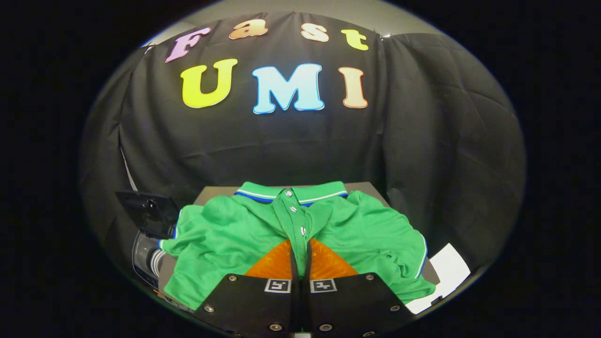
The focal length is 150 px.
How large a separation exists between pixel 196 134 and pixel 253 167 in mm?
393

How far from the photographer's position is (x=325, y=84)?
2.235 ft

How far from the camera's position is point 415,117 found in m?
0.664

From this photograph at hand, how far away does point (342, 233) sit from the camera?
0.566ft

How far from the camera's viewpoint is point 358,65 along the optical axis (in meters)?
0.657

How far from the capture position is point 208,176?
751 millimetres

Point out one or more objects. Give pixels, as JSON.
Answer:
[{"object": "dark tabletop", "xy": [371, 186]}, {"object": "white sheet", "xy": [448, 272]}, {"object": "washing machine", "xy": [142, 256]}, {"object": "green polo shirt", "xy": [225, 234]}]

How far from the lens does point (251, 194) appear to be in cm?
24.1

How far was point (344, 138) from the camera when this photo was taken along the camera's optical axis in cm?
84.6

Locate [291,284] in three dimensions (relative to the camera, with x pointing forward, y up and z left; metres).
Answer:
(0.063, -0.068, 0.007)

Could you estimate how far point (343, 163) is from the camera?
925 millimetres

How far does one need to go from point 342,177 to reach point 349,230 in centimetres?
81.9

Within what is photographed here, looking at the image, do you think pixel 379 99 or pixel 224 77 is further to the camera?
pixel 379 99

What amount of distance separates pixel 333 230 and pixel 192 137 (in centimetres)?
84.2

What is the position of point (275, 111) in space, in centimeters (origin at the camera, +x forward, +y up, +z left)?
(71.2, 37.2, 14.5)

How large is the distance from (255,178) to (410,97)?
1093 mm

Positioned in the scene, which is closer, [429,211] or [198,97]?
[198,97]
